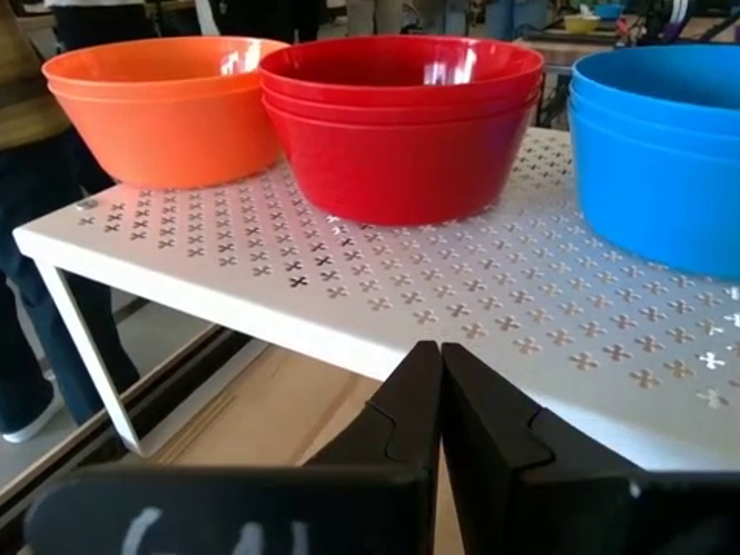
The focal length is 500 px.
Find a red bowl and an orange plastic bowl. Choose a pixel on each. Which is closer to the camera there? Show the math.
Red bowl: pixel (389, 70), depth ≈ 26.6 cm
Orange plastic bowl: pixel (190, 67), depth ≈ 30.8 cm
Depths: 26.6 < 30.8
Closer to the camera: red bowl
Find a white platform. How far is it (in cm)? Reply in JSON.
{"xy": [714, 375], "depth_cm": 13.9}
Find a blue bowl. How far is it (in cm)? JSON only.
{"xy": [731, 221], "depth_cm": 15.3}
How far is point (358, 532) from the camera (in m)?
0.036
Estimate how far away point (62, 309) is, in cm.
24.3
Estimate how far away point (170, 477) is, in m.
0.034
